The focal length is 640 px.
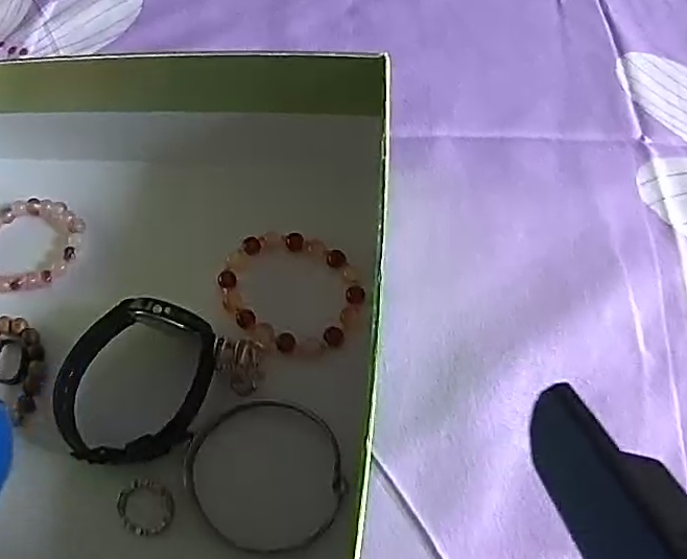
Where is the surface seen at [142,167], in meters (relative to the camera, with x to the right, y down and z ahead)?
(-0.097, -0.053, 0.296)

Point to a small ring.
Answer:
[145, 508]

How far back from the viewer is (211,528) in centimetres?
22.3

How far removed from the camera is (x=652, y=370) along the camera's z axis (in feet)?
0.82

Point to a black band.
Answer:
(135,391)

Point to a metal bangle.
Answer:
(267, 474)

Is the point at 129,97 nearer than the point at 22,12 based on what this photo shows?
Yes

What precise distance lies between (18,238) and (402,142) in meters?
0.19

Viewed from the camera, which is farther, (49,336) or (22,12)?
(22,12)

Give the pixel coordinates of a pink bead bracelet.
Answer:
(27, 245)

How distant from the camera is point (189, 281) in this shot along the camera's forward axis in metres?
0.27

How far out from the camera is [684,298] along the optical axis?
263 millimetres

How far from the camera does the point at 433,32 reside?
34.0 centimetres

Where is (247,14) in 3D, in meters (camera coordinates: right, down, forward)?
(-0.054, -0.155, 0.351)

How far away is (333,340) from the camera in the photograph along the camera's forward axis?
255 millimetres

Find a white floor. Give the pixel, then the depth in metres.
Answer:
(129, 161), 0.297 metres

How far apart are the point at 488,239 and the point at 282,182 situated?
9.6 centimetres

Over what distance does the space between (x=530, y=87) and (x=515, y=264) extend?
0.353 feet

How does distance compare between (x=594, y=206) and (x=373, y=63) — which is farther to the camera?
(x=594, y=206)

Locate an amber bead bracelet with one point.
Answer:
(293,294)

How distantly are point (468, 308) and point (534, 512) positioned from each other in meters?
0.09

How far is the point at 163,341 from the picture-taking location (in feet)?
0.84

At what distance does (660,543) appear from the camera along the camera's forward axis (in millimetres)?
73
